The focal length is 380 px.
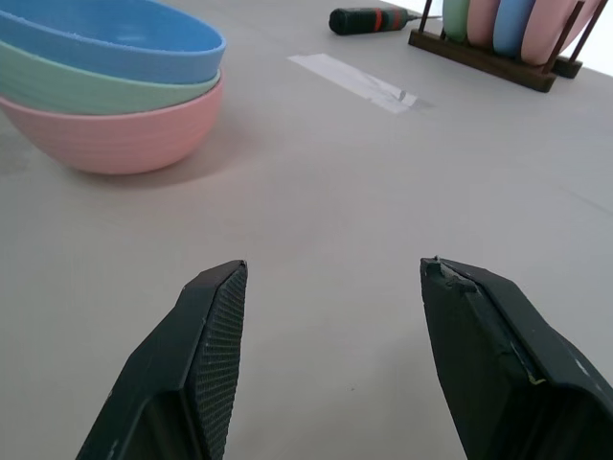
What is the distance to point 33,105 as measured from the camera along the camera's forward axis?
0.188 metres

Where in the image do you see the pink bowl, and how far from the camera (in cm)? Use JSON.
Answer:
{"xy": [114, 133], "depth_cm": 19.9}

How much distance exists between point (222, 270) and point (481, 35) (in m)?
0.564

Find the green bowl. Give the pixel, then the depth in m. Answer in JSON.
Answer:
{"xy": [97, 86], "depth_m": 0.182}

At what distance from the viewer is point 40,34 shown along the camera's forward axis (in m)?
0.167

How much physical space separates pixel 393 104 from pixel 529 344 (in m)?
0.366

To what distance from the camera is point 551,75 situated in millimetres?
472

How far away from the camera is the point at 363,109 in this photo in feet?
1.222

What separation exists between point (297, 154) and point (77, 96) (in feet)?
0.499

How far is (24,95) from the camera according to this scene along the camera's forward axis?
0.606ft

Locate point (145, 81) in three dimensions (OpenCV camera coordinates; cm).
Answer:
(-7.9, -7.5, 19.0)

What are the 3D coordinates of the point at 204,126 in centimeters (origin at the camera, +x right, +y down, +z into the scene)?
(-6.1, -6.5, 23.6)

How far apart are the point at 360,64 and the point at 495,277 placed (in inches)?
17.97

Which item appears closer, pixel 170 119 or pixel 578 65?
pixel 170 119

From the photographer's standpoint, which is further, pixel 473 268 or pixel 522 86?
pixel 522 86

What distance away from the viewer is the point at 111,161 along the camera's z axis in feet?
0.705

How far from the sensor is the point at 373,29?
0.589m

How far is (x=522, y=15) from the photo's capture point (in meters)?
0.452

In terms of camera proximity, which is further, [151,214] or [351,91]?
[351,91]
